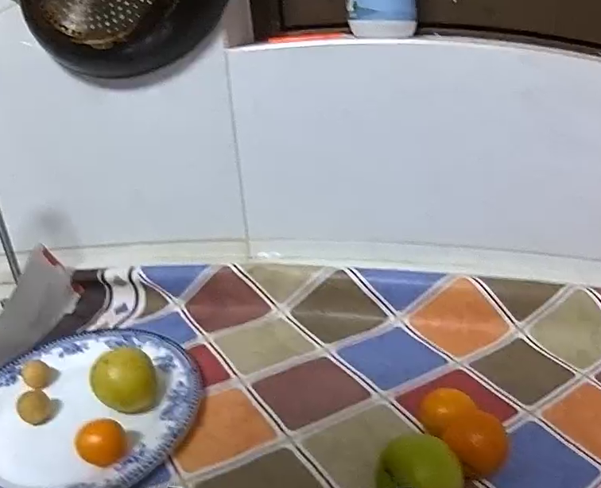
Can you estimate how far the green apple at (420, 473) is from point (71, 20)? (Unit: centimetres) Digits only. 45
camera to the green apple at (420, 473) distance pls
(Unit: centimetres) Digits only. 22
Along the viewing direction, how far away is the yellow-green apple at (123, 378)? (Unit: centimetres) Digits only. 32
